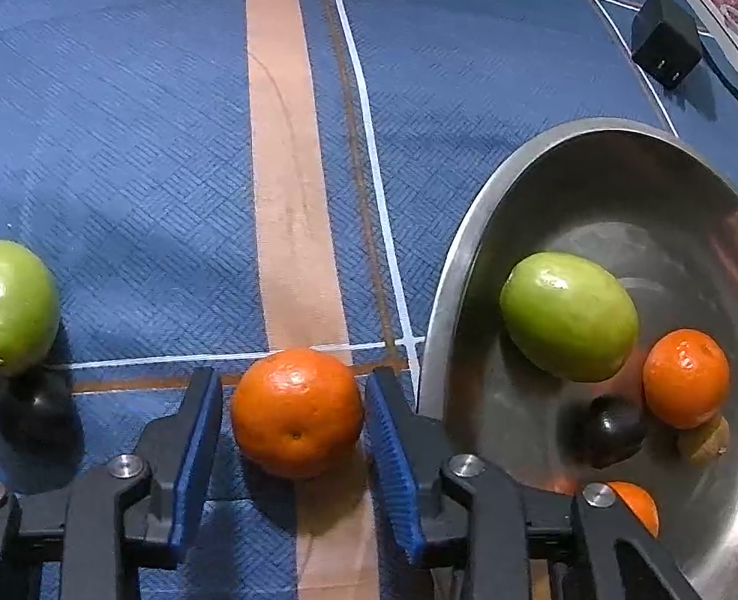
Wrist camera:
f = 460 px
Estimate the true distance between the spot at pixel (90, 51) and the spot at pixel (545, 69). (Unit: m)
~0.227 metres
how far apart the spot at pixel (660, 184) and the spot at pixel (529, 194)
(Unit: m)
~0.090 metres
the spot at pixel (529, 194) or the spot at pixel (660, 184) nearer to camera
The spot at pixel (529, 194)
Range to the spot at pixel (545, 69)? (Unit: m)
~0.209 metres
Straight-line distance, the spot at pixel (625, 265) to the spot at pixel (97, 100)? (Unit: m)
~0.237 metres
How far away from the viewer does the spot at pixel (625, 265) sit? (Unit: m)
~0.183 metres
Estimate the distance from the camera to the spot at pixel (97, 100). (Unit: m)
~0.151 metres
